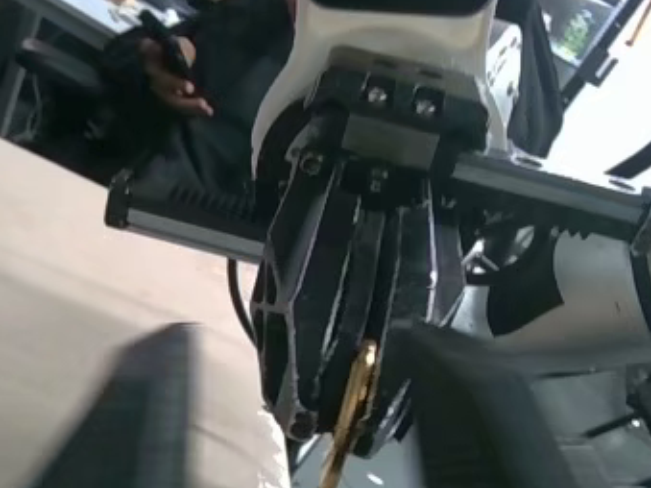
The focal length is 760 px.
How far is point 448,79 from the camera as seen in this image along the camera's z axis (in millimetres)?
172

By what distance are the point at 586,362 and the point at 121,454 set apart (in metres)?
0.32

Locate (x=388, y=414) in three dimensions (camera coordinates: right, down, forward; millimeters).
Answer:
(9, 25, 112)

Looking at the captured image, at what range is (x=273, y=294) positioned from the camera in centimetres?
12.5

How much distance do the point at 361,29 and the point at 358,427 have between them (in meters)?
0.10

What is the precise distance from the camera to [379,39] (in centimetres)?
17.4

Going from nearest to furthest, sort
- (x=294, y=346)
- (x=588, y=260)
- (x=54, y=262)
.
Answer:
(x=294, y=346)
(x=588, y=260)
(x=54, y=262)

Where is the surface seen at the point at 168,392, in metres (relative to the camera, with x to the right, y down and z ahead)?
(-0.016, 0.015, 0.076)

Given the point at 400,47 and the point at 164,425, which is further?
the point at 400,47

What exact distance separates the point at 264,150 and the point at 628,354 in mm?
226

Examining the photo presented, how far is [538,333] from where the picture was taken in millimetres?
350

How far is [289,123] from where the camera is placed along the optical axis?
0.584ft

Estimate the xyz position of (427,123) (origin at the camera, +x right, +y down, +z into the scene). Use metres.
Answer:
(0.019, -0.023, 0.153)

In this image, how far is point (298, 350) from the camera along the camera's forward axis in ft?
0.35

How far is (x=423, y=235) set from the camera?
143 millimetres

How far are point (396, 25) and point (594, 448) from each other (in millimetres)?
121

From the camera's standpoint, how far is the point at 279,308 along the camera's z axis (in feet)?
0.39

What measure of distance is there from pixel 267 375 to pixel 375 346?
18 mm

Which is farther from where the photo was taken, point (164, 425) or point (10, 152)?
point (10, 152)

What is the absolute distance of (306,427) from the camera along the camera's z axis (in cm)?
10.7

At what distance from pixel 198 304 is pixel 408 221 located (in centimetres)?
39.8

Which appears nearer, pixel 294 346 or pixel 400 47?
pixel 294 346

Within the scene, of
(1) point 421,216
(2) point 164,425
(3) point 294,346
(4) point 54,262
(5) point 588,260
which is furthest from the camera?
(4) point 54,262
